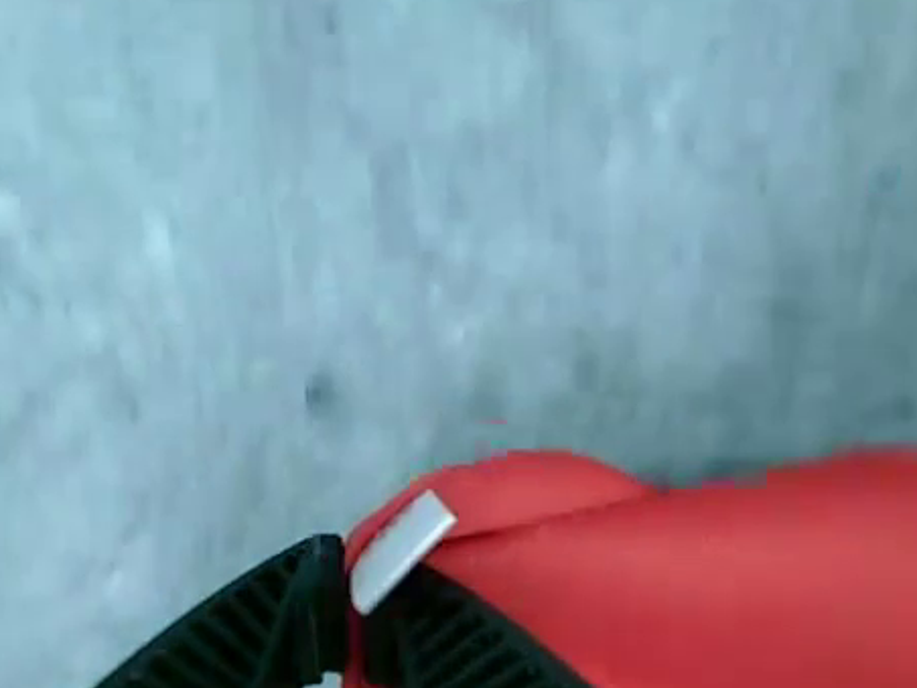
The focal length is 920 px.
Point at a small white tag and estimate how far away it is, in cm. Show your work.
Location: (425, 520)
Opposite edges: (352, 595), (444, 503)
Size in pixels = sqrt((444 - 352)^2 + (595 - 503)^2) = 130 px
Real size ≈ 1.7 cm
Distance = focal length * real size / size in pixels = 920 * 1.7 / 130 = 12.0 cm
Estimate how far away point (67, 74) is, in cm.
13.3
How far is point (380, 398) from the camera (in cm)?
15.8
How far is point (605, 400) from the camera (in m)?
0.159
